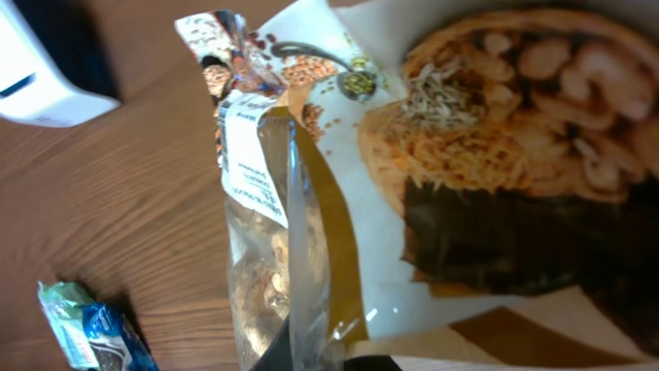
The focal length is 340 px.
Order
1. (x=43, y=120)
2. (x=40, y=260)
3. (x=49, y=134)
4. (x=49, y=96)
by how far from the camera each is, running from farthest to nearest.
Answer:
(x=40, y=260) > (x=49, y=134) > (x=43, y=120) > (x=49, y=96)

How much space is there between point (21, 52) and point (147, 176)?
135mm

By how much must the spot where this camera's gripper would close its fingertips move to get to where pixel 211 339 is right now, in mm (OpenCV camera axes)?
(-119, 126, 249)

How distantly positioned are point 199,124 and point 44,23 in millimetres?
146

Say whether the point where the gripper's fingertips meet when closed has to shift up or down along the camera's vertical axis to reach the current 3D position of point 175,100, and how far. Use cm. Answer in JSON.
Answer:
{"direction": "up", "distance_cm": 11.1}

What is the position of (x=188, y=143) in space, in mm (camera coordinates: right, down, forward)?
(-127, -37, 307)

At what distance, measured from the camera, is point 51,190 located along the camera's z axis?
390 mm

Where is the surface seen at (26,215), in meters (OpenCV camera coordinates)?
(-0.378, 0.040, 0.417)

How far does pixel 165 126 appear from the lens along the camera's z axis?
312 mm

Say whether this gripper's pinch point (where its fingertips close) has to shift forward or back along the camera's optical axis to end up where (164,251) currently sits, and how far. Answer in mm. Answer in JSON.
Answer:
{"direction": "forward", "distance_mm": 249}

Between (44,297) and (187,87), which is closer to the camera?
(187,87)

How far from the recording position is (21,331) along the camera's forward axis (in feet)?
1.550

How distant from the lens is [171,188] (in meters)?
0.324

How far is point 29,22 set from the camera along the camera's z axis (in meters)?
0.263

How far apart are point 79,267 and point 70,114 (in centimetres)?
19.2

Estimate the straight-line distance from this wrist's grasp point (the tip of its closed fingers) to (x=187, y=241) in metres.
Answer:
0.273

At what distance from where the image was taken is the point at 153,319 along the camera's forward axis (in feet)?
1.213

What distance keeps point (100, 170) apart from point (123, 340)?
0.183 metres

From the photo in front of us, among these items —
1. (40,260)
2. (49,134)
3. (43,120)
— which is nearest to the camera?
(43,120)

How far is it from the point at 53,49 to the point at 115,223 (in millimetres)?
177

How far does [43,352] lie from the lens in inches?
18.23

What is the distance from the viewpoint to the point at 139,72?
0.311 metres

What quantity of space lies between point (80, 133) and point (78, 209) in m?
0.090

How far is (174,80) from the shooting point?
299 mm

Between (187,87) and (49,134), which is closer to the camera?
(187,87)

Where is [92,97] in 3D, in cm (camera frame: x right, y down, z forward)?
(-20.9, -7.7, 29.5)
